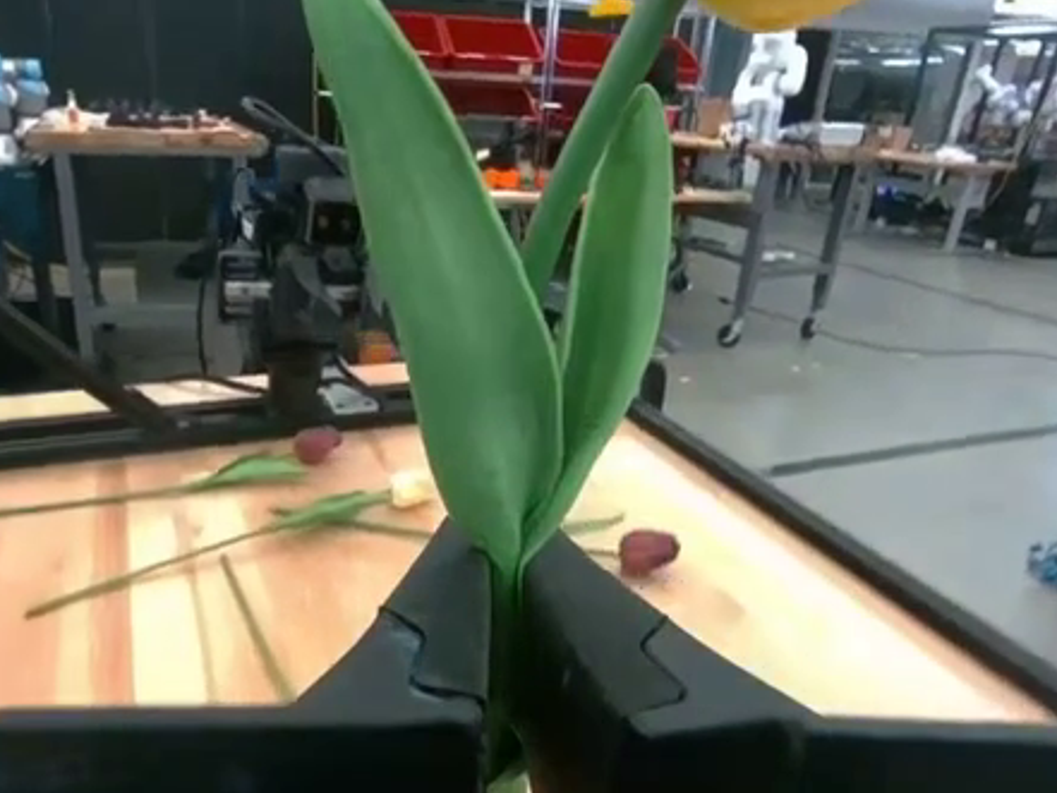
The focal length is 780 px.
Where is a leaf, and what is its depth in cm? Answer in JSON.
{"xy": [473, 339], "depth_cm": 9.1}
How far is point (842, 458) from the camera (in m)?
2.82
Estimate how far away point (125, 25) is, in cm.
398.2
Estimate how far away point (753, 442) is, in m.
2.93
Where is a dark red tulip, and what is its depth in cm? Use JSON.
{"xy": [650, 547], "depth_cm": 59.3}
